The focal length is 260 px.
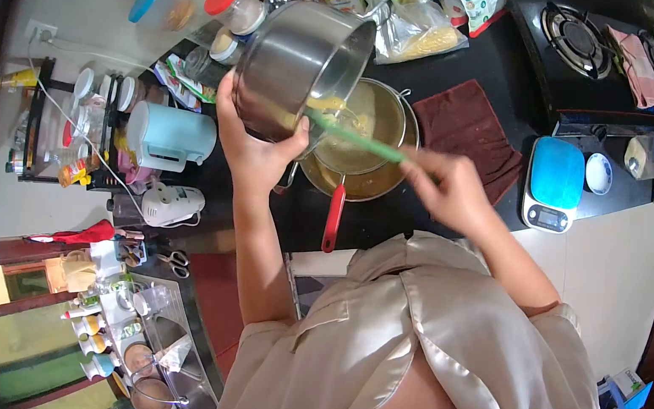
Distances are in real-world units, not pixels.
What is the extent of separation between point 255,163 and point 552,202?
56.2 centimetres

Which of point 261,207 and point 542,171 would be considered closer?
point 261,207

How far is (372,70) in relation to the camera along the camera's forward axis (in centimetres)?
95.9

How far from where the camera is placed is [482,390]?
0.136 m

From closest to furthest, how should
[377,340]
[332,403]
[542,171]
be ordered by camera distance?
[332,403] → [377,340] → [542,171]

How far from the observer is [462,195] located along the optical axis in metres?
0.261

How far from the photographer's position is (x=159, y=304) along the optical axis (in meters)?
0.923

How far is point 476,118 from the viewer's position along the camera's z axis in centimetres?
47.6

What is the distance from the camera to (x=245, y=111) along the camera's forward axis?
0.867ft

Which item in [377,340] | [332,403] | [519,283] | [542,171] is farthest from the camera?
[542,171]

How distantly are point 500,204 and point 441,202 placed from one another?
0.312 meters

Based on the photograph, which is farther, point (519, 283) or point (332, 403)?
point (519, 283)

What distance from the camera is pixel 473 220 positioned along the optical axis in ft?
0.865

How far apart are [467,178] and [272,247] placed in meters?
0.250

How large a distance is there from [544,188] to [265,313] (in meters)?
0.568

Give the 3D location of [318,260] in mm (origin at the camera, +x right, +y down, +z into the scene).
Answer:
(-51, 314, 1441)

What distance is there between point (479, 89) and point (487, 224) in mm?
372

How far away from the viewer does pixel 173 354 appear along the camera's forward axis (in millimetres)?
881

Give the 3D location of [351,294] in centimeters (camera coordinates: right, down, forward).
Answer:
(2.3, 9.1, 25.2)

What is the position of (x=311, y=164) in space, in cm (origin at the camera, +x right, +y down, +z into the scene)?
(-3.1, -7.9, 51.5)

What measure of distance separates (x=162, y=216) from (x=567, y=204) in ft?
3.316

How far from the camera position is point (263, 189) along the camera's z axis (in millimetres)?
290

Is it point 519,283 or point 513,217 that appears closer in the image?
point 519,283
